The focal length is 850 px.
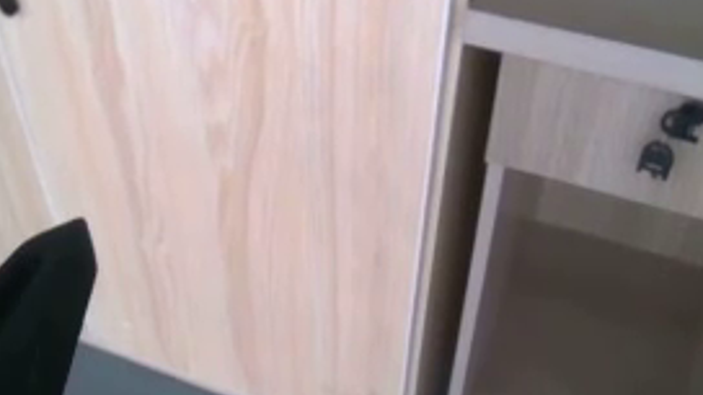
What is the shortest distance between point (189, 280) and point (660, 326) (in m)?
0.610

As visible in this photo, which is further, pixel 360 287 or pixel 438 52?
pixel 360 287

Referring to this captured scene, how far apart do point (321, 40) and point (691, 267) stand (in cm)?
72.3

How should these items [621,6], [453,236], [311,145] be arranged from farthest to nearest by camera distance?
1. [453,236]
2. [311,145]
3. [621,6]

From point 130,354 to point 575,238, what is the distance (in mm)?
628

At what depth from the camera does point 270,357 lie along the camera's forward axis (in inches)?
38.76

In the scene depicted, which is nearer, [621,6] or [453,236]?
[621,6]

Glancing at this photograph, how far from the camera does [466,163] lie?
0.778 metres

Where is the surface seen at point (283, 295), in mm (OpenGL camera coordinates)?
(-74, -107, -905)

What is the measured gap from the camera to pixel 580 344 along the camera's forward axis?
1.086m

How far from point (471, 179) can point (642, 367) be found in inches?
16.96

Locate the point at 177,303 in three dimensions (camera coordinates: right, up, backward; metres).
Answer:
(-0.203, -0.125, -0.979)

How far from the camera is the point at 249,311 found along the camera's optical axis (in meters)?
0.942

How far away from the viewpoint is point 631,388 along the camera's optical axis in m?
1.045

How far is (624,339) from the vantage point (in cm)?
109.3

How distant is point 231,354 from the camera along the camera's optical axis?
100.9cm

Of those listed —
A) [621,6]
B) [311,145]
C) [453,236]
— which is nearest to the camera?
[621,6]

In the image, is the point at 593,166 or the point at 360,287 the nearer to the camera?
the point at 593,166

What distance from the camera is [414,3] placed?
639 mm

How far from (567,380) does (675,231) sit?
0.846ft

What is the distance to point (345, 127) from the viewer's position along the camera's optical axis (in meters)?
0.734

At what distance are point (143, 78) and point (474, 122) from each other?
29.6 cm

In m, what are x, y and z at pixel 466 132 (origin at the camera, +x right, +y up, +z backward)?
(0.097, 0.053, -0.742)
